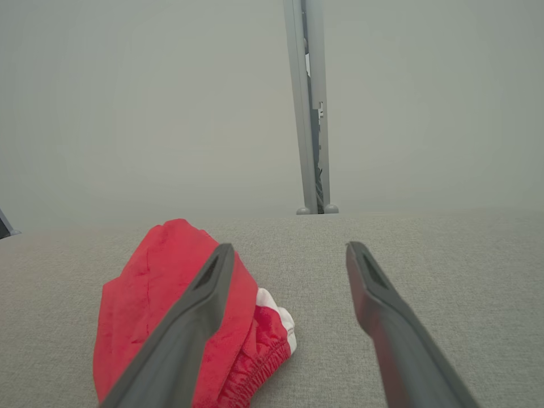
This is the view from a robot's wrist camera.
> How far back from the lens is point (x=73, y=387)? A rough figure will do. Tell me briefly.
Its depth is about 22 centimeters.
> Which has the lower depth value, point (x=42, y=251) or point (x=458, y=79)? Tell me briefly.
That would be point (x=42, y=251).
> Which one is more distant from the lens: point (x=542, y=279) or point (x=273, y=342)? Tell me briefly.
Point (x=542, y=279), it's more distant.
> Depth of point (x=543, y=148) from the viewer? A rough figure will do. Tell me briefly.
The camera is 60 centimeters from point (x=543, y=148).
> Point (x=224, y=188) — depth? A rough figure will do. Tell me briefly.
Looks like 77 centimeters.
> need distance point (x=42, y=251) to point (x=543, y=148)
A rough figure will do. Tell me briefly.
About 103 centimeters.
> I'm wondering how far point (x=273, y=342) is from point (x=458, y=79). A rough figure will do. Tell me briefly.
approx 67 centimeters
